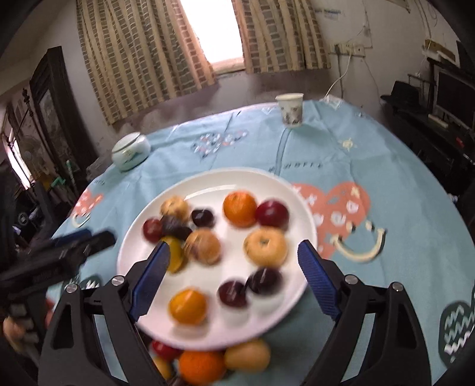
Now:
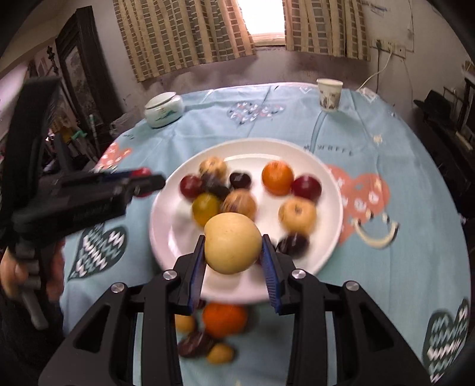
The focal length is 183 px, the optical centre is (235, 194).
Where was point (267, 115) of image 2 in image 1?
[230, 143]
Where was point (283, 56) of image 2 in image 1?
[244, 80]
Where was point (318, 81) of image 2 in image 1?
[277, 98]
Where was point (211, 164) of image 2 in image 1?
[171, 205]
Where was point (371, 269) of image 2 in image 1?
hidden
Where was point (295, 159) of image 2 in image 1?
[259, 184]
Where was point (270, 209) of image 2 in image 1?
[235, 244]
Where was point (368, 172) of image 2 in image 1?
[342, 181]
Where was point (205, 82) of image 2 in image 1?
[172, 118]
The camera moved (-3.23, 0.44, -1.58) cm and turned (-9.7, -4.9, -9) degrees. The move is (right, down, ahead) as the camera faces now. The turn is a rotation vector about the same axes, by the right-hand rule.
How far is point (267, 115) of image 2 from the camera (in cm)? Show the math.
Same point in image 1: (230, 143)
Lens distortion: too large to triangulate
Depth ≈ 43.5 cm
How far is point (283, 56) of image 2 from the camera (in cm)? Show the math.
Same point in image 1: (244, 80)
Lens distortion: too large to triangulate
Depth ≈ 81.3 cm
